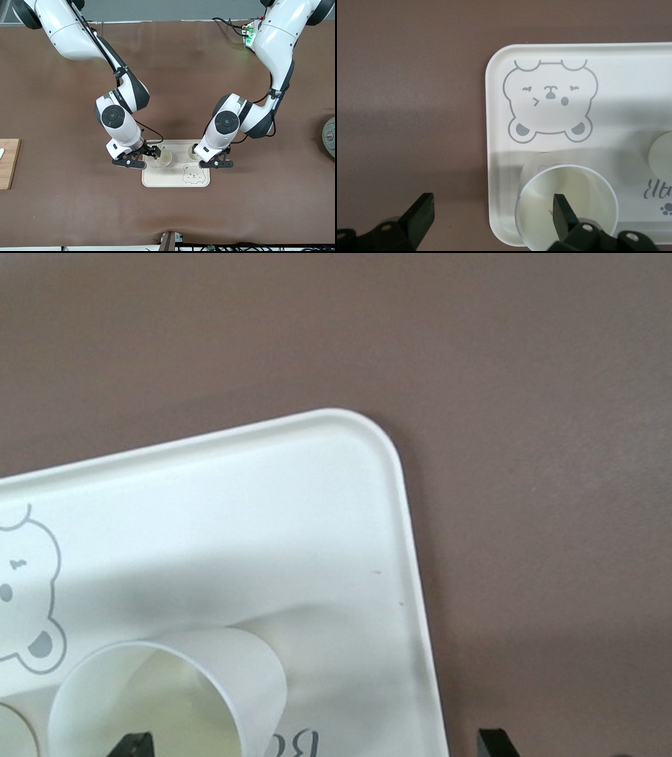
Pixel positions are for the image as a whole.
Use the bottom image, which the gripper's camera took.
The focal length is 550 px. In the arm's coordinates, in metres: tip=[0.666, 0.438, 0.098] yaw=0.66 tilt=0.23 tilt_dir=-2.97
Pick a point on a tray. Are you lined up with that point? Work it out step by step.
Tray: pixel (251, 524)
Spot straight below the gripper: (367, 664)
Gap right in the picture ≈ -0.056 m
Gap up in the picture ≈ 0.066 m
Picture right, in the arm's axes = (cos(yaw), sin(yaw)) = (cos(0.66), sin(0.66)) = (0.790, 0.613)
Picture up, in the arm's axes = (-sin(yaw), cos(yaw)) = (-0.613, 0.790)
Move = gap right × picture right + gap up × picture up = -0.056 × (0.790, 0.613) + 0.066 × (-0.613, 0.790) = (-0.085, 0.018) m
New position = tip + move = (0.666, 0.438) + (-0.085, 0.018) = (0.581, 0.456) m
Length of the move = √((-0.085)² + 0.018²) = 0.087 m
Lined up (within 0.02 m)? 0.087 ≥ 0.02, so no
